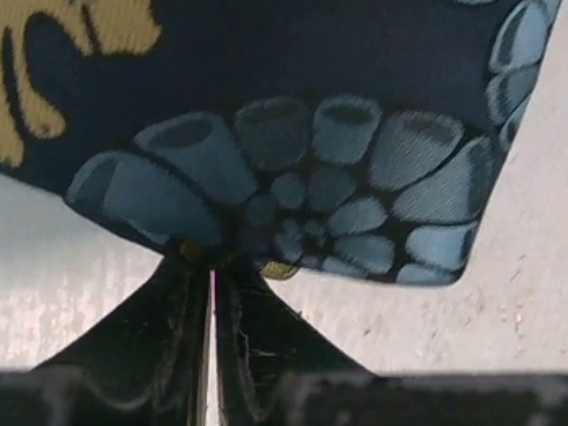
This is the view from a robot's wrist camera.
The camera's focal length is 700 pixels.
* **3D distance between point 427,200 and point 472,277:** 10.5 centimeters
* **point 365,28 camera depth:** 9.6 centimeters
* **point 171,113 depth (from camera):** 9.7 centimeters
* **farther one between point 202,192 and point 560,243:** point 560,243
* **point 427,200 camera range:** 10.4 centimeters
* **nearest pick (point 378,194, point 472,277):** point 378,194
